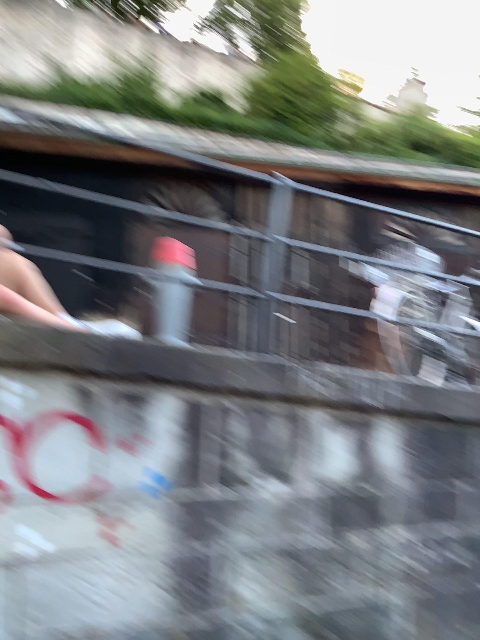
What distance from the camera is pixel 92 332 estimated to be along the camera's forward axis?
2.16m

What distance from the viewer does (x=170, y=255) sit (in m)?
3.43

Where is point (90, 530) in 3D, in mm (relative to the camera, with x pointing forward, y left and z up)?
(2096, 587, -855)

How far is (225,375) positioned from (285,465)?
523mm

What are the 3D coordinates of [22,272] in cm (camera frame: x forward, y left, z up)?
(306, 125, 23)

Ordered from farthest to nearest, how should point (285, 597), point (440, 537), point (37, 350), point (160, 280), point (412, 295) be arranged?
point (412, 295) → point (160, 280) → point (440, 537) → point (285, 597) → point (37, 350)

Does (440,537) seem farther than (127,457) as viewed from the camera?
Yes

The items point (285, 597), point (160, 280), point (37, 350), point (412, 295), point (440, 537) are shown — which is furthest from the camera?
point (412, 295)

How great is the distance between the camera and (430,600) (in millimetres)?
2658

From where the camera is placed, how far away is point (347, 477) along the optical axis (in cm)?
258

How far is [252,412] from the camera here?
95.7 inches

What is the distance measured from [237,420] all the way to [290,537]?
0.59 m

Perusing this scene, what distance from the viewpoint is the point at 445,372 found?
9.48 ft

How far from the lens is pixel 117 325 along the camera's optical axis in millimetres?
2293

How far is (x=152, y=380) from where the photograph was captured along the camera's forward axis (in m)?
2.26

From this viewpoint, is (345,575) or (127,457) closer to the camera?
(127,457)

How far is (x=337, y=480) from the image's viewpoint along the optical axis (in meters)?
2.56

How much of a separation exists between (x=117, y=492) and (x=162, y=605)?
0.49m

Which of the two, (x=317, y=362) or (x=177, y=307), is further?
(x=177, y=307)

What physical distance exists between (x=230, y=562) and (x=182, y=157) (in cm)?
190

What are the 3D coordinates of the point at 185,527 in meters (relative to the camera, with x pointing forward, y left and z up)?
(2.24, 0.23, -0.90)

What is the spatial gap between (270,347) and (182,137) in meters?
1.13

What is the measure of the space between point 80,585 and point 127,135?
1938mm
